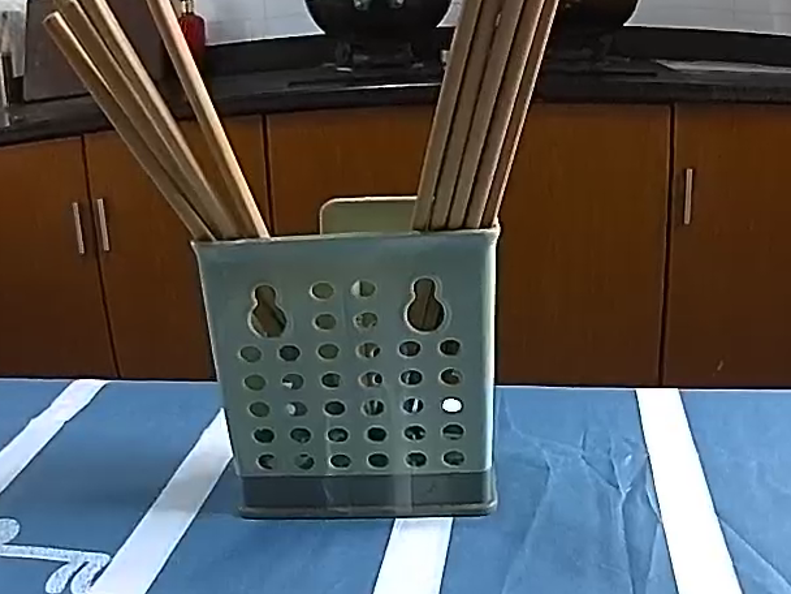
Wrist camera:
### The basket less wide than 20cm? Yes or no?
Yes

